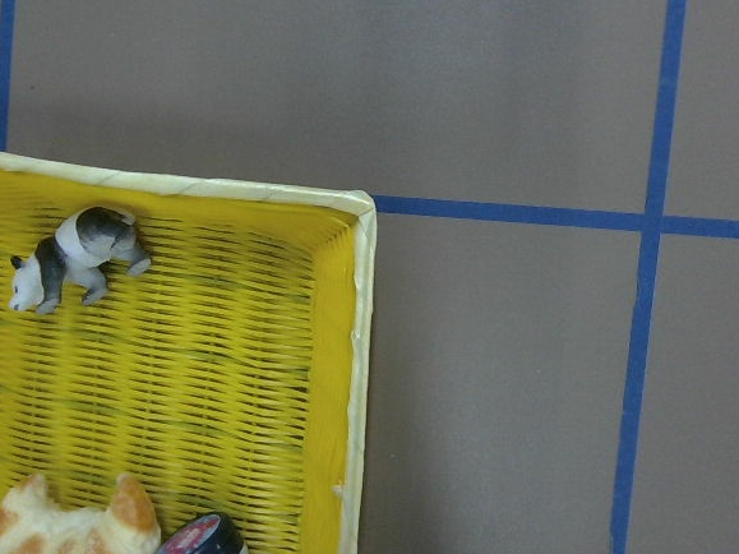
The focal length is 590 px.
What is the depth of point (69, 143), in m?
0.37
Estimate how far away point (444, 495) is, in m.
0.35
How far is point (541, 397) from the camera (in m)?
0.34
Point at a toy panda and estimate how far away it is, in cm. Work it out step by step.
Pixel: (75, 257)
Opposite edges: (9, 304), (134, 227)
Size in the image = sqrt((134 - 9)^2 + (304 - 227)^2) = 147 px
Real size ≈ 8.6 cm
Distance from the camera = focal length * real size / size in the image = 590 * 8.6 / 147 = 34.5 cm
